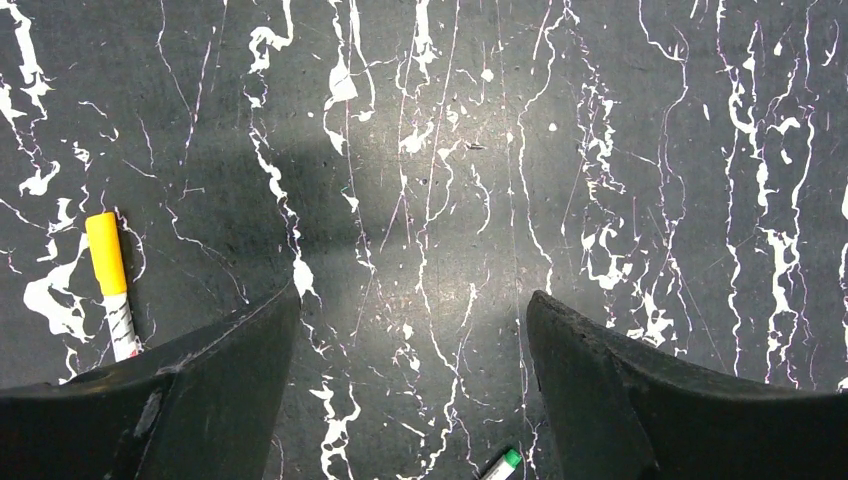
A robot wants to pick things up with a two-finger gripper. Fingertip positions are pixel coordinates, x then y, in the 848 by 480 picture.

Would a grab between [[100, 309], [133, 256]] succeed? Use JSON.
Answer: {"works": false, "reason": "slips"}

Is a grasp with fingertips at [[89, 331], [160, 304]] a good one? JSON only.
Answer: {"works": true}

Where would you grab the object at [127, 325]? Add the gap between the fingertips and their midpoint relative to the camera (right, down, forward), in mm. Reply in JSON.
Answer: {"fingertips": [[82, 285], [151, 280]], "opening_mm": 34, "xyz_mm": [-156, 20, 223]}

